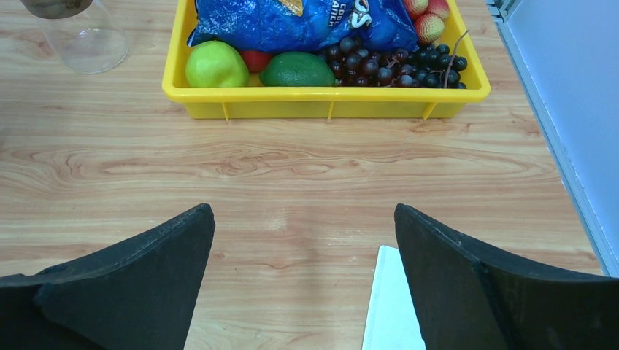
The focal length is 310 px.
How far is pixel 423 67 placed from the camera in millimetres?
411

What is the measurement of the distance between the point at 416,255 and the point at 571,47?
0.529 metres

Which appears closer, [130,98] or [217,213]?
[217,213]

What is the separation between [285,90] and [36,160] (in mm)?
290

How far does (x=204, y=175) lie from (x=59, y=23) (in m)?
0.236

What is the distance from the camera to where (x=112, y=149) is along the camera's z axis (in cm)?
36.1

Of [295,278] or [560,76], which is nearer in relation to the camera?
[295,278]

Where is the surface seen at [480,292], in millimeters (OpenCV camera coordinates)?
(42, 29, 75)

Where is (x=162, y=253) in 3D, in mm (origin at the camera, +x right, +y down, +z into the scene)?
(-44, 25, 95)

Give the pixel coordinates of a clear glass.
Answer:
[85, 40]

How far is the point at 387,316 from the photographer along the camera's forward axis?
301 mm

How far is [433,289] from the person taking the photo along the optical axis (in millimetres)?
103

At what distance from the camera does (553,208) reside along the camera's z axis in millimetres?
368

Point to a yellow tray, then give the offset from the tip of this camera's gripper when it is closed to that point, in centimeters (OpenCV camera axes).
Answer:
(325,95), offset (2.7, -10.3, 19.3)

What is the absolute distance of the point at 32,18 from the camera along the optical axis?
0.444m

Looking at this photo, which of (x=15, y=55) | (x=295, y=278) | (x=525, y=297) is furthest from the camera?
(x=15, y=55)

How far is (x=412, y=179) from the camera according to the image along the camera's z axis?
37.2cm

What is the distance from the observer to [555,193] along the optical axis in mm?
377

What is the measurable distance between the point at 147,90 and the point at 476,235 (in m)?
0.435
